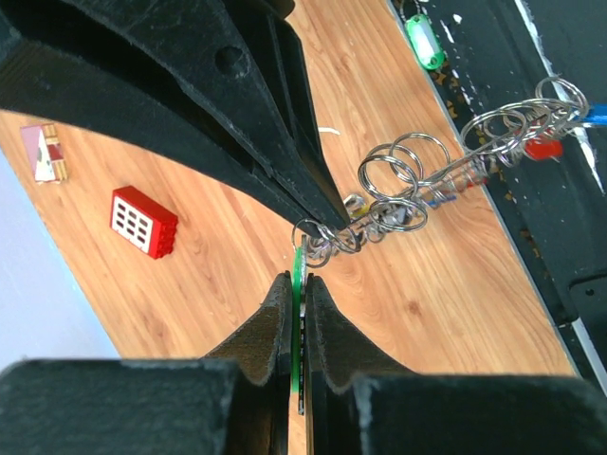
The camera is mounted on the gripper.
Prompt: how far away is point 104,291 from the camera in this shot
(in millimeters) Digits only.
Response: 718

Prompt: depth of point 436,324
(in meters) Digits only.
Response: 0.426

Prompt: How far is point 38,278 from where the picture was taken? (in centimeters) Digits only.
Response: 72.1

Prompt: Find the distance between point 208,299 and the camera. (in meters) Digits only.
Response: 0.589

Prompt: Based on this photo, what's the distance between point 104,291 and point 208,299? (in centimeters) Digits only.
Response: 25.0

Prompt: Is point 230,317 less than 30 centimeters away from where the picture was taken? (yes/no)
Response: no

